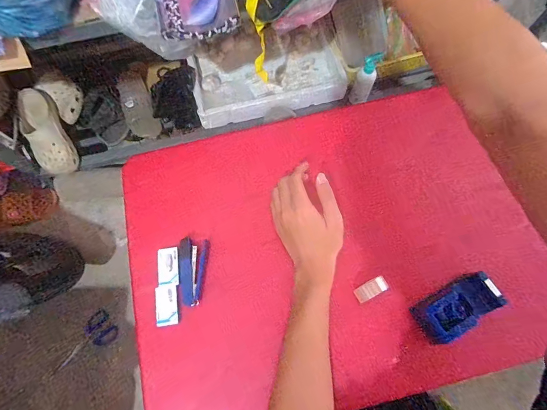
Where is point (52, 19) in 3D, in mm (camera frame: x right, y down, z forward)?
(-357, -300, 514)

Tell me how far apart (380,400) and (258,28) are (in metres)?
0.62

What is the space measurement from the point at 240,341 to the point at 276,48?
2.860 feet

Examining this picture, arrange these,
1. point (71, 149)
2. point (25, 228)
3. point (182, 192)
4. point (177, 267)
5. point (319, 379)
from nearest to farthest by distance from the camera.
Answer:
point (319, 379), point (177, 267), point (182, 192), point (71, 149), point (25, 228)

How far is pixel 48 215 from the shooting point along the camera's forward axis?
42.00 inches

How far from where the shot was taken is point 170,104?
937mm

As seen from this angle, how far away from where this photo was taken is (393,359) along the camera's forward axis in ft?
1.44

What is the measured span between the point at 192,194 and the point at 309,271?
263mm

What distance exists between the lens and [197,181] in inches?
22.89

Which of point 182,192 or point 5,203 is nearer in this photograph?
point 182,192

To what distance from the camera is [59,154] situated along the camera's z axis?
2.966 ft

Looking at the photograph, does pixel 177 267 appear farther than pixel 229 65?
No

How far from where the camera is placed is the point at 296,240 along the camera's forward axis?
0.43 metres

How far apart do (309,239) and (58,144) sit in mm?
847

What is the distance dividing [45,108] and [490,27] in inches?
41.62

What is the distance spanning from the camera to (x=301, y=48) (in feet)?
3.37

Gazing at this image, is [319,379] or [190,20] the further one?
[190,20]

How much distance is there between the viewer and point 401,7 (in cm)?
34.9

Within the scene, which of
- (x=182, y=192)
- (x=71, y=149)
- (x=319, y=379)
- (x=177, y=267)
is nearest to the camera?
(x=319, y=379)

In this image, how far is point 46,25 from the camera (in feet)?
1.68

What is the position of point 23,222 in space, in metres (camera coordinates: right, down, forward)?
(-0.801, 0.055, 1.019)

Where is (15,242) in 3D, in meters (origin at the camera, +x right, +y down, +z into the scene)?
(-0.708, 0.103, 0.874)

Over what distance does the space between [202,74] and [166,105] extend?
15.7 centimetres
